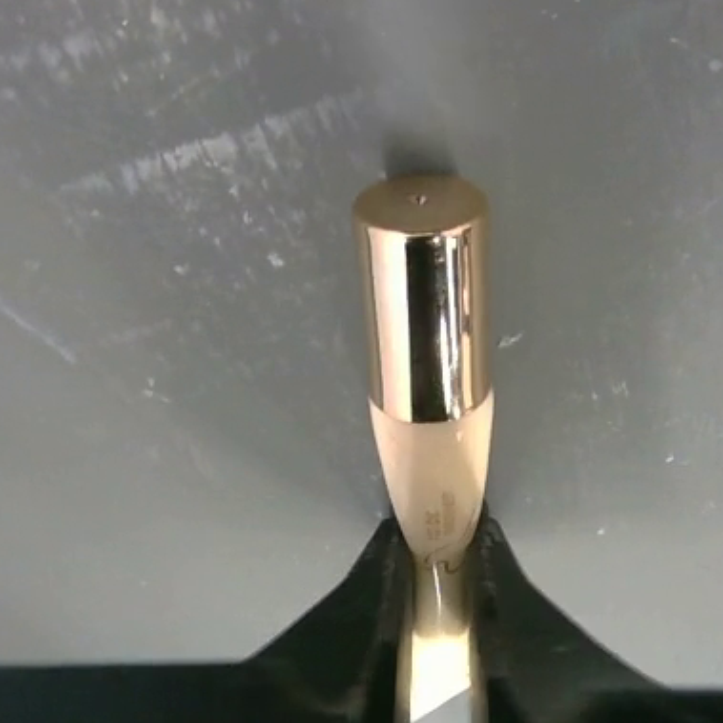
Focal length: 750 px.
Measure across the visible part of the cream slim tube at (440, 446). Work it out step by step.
Actual span: about 1.7 cm
Opposite edges: (377, 449), (488, 445)
Span in pixels = sqrt((488 - 377)^2 + (449 - 445)^2) = 111 px
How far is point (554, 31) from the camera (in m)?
0.09
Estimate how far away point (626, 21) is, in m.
0.09
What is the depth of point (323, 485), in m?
0.14
